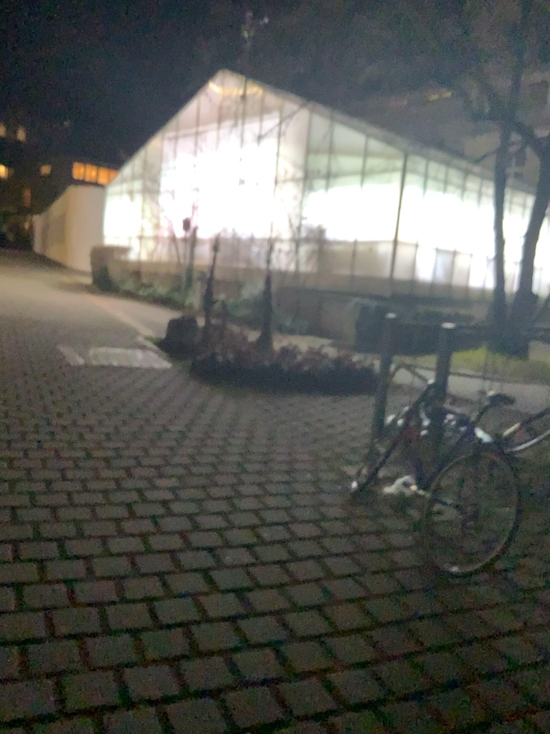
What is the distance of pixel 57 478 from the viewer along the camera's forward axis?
12.1ft

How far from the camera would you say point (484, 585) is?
3045mm

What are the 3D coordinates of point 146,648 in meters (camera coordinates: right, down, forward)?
(-0.46, 1.05, 2.25)

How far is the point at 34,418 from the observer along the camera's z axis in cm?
478

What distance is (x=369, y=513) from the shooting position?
3.75 m

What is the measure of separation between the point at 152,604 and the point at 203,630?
0.26m

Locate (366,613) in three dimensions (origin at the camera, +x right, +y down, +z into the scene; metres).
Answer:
(0.40, 1.10, 2.66)

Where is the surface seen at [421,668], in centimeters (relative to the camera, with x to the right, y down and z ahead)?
(56, 117, 235)

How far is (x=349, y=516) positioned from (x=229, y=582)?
111cm

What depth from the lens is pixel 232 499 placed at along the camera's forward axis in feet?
12.3

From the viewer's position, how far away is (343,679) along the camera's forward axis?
2.23m

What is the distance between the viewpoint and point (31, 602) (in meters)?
2.43

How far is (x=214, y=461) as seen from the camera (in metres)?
4.38

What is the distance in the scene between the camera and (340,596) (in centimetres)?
278

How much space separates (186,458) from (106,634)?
2.09m

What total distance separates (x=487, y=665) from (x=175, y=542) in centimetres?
151
